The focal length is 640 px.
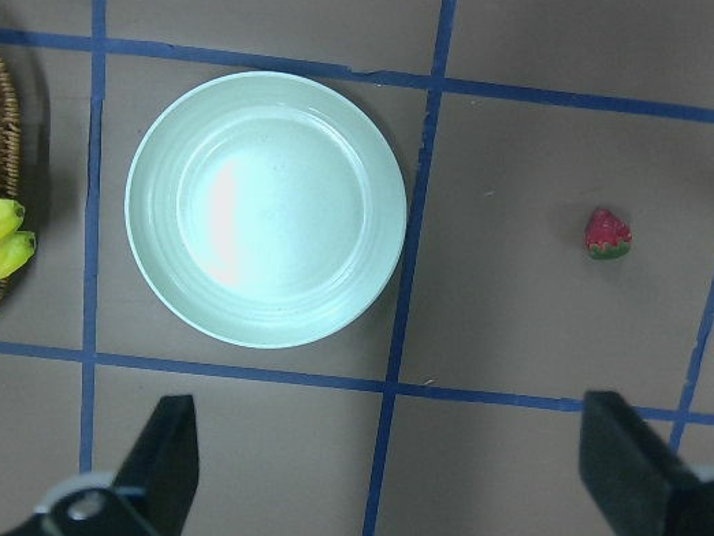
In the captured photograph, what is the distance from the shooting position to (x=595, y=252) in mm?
464

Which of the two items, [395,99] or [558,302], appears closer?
[395,99]

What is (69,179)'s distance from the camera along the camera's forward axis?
45.7 centimetres

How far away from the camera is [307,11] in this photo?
0.432 m

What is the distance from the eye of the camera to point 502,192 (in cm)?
47.2

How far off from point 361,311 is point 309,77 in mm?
171

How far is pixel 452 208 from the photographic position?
474 millimetres

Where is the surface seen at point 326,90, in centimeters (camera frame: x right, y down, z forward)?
(-2.1, -11.8, 42.5)

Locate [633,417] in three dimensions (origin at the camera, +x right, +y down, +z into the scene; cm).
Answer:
(5.6, 3.0, 13.1)

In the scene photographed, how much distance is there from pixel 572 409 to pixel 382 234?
0.711ft

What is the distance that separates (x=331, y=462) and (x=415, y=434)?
2.84 inches

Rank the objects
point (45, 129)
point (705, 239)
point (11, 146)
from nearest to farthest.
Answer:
point (11, 146), point (45, 129), point (705, 239)

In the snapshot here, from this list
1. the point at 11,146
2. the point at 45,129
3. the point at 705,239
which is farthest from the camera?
the point at 705,239

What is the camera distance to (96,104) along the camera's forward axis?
1.455 ft

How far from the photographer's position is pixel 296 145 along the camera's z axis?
1.476 feet

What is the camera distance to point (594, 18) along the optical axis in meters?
0.441

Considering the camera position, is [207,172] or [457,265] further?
[457,265]

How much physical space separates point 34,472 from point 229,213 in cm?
27.4

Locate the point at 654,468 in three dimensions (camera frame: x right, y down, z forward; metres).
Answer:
(0.051, 0.035, 0.113)

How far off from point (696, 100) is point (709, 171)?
53 mm

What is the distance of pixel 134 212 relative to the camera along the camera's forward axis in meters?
0.443

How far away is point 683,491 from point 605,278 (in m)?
0.409

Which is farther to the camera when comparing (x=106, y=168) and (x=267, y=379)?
(x=267, y=379)
